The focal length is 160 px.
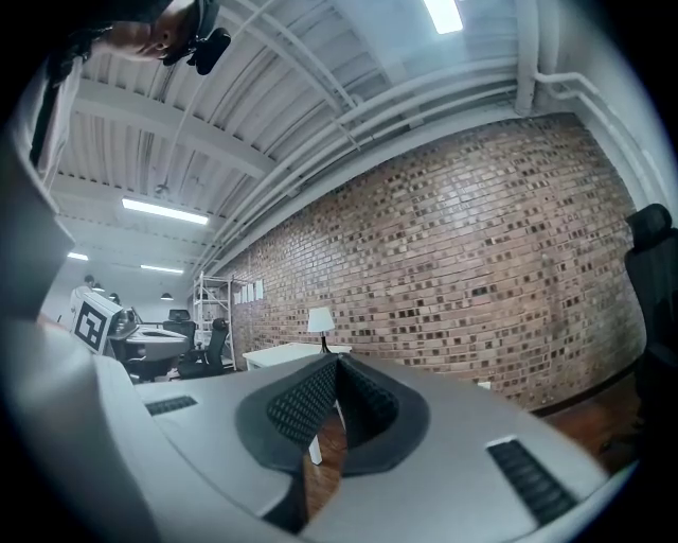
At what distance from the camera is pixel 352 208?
145.8 centimetres

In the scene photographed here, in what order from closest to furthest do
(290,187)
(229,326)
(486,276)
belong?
1. (486,276)
2. (290,187)
3. (229,326)

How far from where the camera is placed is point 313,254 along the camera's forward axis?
166.9 centimetres

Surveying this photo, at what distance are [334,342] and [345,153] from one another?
177.4 cm

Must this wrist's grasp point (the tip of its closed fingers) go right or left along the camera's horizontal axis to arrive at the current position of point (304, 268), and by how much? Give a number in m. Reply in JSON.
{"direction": "left", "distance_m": 0.361}

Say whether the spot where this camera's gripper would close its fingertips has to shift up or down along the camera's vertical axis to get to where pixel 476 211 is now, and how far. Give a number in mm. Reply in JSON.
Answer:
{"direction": "up", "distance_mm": 454}

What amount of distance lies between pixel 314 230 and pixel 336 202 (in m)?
0.391

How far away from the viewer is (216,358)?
5.331 feet

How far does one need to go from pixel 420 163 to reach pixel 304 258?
1.453 metres

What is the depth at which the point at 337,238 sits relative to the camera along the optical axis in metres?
1.513

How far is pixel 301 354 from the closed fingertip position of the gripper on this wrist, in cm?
123.5

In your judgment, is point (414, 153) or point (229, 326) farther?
point (229, 326)

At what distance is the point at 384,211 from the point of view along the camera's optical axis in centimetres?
126.7

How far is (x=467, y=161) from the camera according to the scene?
891 millimetres

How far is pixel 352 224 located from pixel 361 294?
2.102 ft

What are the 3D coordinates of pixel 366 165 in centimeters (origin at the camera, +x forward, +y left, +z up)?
(142.0, -27.8, 103.8)

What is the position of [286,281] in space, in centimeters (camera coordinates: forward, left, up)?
(186.5, 62.4, -14.5)

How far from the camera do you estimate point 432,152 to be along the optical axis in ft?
3.469

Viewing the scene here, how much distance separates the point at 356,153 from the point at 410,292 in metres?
1.534

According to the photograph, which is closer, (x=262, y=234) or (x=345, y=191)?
(x=345, y=191)

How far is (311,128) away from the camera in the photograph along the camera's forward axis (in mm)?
1381

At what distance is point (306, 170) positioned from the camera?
160.6cm

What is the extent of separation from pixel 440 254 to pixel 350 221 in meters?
0.830

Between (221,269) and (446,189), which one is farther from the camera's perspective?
(221,269)

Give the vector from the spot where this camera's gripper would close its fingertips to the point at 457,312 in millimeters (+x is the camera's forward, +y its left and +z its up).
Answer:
(773, -781, -226)

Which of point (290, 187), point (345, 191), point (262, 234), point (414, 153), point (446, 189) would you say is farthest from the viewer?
point (262, 234)

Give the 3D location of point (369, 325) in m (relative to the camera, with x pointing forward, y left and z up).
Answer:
(1.218, -0.246, -0.443)
